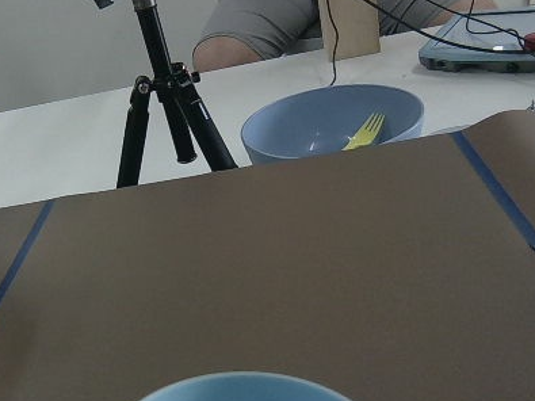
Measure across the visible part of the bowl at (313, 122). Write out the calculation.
Physical span ≈ 19.7 cm
Edge pixels: (241, 135), (422, 103)
Apparent span = √((422 − 241)² + (135 − 103)²) = 184 px
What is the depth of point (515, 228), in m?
0.44
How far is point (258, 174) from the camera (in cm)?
59.7
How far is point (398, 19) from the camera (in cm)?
131.1
